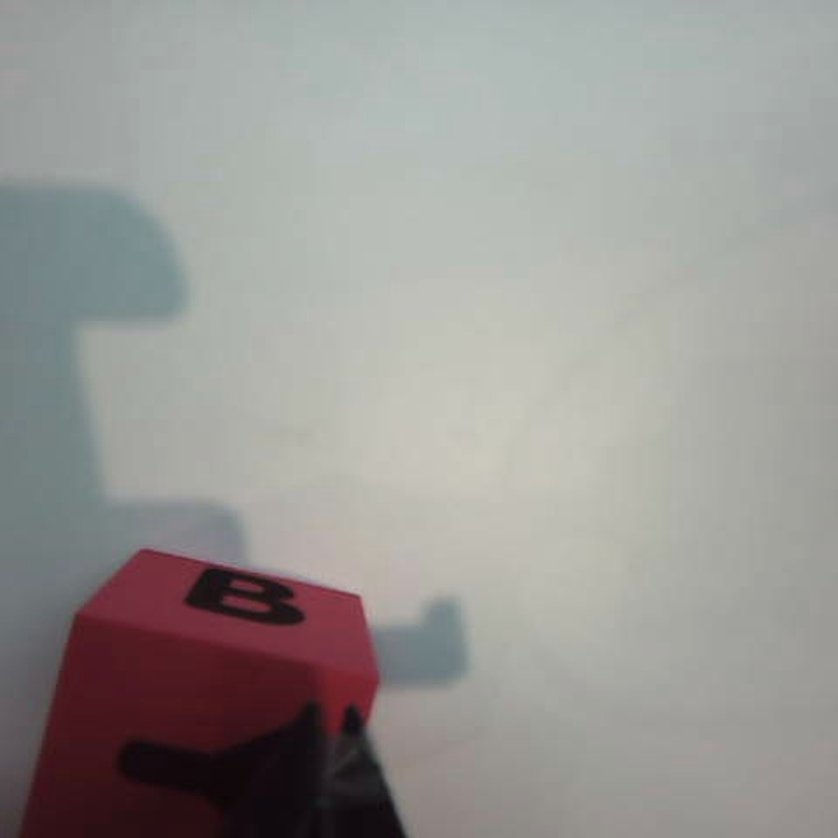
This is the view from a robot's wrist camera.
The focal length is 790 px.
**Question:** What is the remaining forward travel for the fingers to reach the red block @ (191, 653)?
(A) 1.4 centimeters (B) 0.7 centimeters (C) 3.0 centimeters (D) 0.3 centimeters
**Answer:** (C)

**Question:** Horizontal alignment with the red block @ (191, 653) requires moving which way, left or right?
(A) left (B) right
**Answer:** (A)

